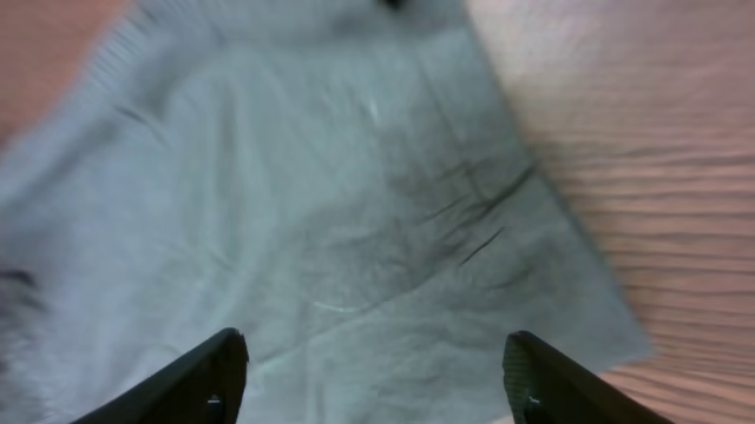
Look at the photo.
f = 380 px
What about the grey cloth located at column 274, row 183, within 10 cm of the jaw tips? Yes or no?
no

